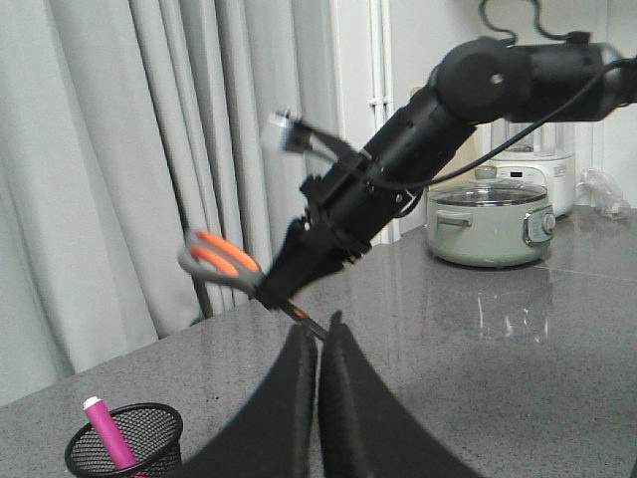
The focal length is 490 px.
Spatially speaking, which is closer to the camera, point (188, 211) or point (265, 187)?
point (188, 211)

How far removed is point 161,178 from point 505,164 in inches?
34.91

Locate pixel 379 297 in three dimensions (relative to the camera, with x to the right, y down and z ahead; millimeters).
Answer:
(109, 144, 878)

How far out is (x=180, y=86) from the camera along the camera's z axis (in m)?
0.794

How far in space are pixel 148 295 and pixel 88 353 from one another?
5.07 inches

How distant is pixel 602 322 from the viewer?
70.9cm

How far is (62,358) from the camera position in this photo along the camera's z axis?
0.708 m

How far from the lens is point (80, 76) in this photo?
68.8 cm

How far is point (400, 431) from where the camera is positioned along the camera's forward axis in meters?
0.068

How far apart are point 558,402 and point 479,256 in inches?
16.88

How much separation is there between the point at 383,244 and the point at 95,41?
76.4 centimetres

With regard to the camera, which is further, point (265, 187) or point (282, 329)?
point (265, 187)

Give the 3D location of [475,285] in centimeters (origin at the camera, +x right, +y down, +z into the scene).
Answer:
(28.3, 12.4, 88.7)

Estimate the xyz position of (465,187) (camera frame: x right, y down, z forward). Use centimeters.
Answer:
(31.6, -6.4, 105.9)

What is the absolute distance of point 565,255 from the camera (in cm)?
100.6

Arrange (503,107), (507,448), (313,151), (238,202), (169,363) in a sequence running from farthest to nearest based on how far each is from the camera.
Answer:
(238,202)
(169,363)
(507,448)
(313,151)
(503,107)

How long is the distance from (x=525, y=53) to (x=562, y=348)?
1.514 ft

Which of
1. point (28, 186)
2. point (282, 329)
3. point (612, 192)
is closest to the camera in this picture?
point (28, 186)

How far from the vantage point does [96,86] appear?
27.81 inches

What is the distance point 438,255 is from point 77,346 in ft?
2.245

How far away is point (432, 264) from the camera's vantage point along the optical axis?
102.6cm

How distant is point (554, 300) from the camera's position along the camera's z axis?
2.606 feet

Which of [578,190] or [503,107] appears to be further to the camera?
[578,190]
